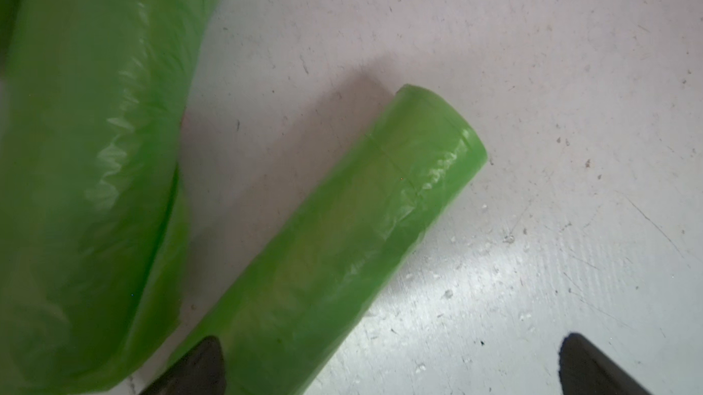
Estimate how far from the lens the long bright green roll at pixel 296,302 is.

10.3 cm

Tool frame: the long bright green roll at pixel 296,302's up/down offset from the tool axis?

0.7 cm up

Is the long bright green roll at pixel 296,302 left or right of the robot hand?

left

